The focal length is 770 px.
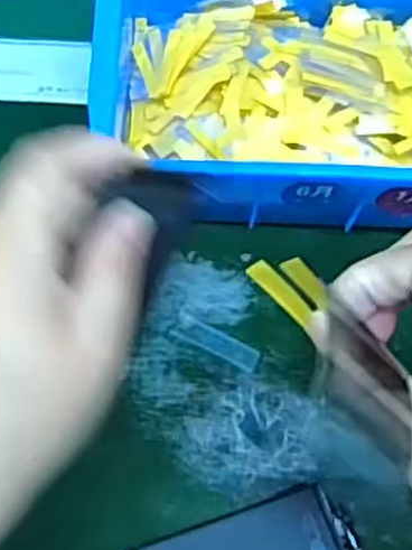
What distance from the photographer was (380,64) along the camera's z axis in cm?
39.2

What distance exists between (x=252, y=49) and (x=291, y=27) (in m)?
0.031

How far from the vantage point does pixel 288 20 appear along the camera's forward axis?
1.344 feet

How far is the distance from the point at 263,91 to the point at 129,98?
6.9cm

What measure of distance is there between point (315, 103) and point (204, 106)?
0.055 meters

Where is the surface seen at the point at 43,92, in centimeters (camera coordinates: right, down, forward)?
(-9.0, -10.0, 41.3)

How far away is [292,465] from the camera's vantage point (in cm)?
34.1

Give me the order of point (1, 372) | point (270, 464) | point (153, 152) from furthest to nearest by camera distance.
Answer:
point (153, 152)
point (270, 464)
point (1, 372)

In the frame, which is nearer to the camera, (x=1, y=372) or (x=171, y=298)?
(x=1, y=372)

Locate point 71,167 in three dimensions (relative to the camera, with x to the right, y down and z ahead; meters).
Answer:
(-0.043, -0.034, 0.240)

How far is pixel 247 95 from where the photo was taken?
384 mm

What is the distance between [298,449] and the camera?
344mm

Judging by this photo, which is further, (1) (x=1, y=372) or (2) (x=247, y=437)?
(2) (x=247, y=437)

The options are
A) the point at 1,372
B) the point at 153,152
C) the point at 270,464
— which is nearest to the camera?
the point at 1,372

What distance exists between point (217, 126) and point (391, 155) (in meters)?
0.085

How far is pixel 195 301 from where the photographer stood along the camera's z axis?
374 mm

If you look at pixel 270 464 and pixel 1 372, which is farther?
pixel 270 464

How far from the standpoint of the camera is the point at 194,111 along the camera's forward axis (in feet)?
1.249

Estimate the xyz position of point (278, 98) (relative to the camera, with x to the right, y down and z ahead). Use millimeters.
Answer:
(35, -87, 380)

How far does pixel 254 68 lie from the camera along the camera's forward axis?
384mm

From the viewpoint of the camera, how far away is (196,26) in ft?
1.301

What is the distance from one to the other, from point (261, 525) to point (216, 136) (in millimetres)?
178
